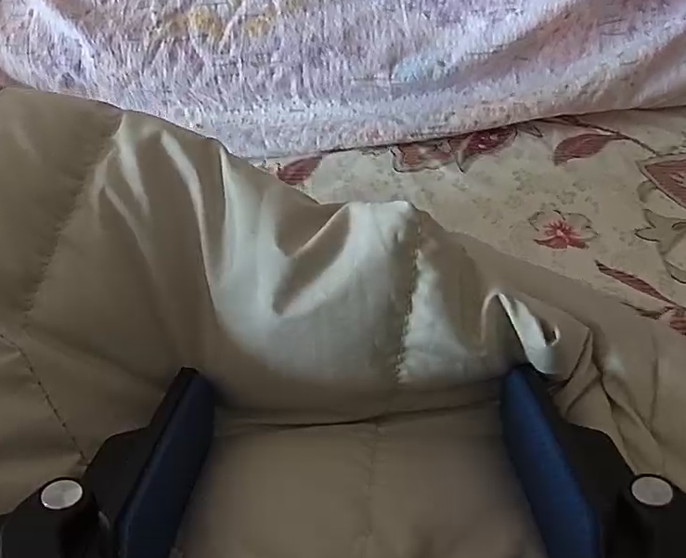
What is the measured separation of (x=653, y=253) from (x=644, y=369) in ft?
0.357

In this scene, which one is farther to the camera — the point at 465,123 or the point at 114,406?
the point at 465,123

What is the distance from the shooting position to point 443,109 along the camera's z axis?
0.256 m

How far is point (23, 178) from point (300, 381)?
75 millimetres

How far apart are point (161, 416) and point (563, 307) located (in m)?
0.084

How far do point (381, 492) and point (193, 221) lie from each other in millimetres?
68

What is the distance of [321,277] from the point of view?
10.8 centimetres

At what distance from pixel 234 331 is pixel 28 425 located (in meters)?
0.047

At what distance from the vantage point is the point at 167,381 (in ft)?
0.386

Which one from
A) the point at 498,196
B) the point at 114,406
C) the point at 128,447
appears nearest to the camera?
the point at 128,447

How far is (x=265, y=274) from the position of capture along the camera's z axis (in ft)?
0.360

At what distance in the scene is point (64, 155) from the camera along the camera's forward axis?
0.117 m

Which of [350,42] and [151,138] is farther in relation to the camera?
[350,42]

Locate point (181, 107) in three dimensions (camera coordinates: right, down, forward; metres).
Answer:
(-0.081, -0.085, 0.268)

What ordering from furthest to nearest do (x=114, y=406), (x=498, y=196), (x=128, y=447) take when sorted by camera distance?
1. (x=498, y=196)
2. (x=114, y=406)
3. (x=128, y=447)

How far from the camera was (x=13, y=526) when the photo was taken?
0.067m

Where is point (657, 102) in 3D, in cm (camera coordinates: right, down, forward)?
(16.4, -9.0, 25.5)

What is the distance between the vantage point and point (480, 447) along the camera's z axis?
0.370 feet

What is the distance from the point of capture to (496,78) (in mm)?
248

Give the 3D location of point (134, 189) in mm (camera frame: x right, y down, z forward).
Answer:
(-45, -18, 115)

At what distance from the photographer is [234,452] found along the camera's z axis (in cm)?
11.8

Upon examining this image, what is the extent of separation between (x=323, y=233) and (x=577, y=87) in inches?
7.73

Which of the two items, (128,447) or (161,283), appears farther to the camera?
(161,283)
